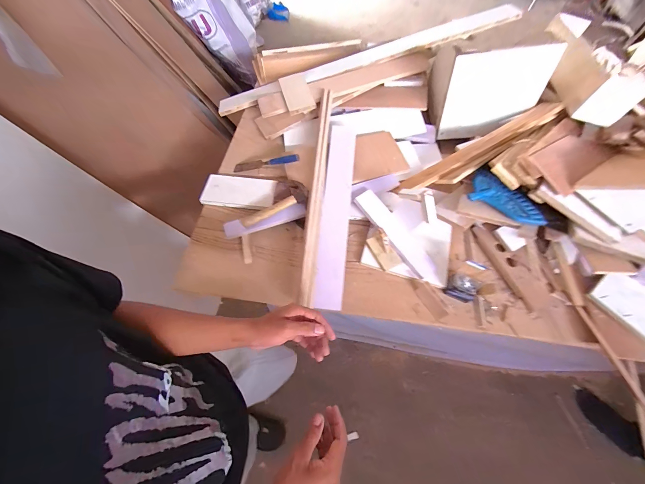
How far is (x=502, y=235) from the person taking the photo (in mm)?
808

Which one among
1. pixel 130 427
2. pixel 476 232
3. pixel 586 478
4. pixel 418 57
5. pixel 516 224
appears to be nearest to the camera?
pixel 130 427

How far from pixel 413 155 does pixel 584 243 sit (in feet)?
1.79

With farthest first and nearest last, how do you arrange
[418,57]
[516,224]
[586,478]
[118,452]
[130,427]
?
[586,478] → [418,57] → [516,224] → [130,427] → [118,452]

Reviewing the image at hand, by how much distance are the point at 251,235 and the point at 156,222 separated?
20.69 inches

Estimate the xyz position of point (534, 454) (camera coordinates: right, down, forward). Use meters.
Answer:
(0.905, 0.905, 1.168)

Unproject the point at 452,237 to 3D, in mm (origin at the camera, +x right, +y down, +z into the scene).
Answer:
(399, -13, 843)

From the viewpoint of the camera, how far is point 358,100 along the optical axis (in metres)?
1.05

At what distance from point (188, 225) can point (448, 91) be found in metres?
1.22

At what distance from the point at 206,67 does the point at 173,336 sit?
1.91 m

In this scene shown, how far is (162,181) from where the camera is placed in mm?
1351

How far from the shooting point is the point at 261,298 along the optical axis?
0.76m

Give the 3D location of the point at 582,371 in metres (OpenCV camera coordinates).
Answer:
(1.238, 0.616, 1.302)

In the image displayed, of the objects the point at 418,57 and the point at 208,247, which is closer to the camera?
the point at 208,247

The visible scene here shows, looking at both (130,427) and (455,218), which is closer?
(130,427)

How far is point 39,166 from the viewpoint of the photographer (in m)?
0.86

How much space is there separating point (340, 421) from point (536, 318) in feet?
2.12

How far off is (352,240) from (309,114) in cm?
49.4

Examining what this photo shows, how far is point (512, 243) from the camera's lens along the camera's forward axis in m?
0.80

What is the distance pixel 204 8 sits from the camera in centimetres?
172.4

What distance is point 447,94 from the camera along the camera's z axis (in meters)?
0.88

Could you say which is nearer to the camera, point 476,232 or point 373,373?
point 476,232

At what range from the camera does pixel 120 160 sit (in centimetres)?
124.5
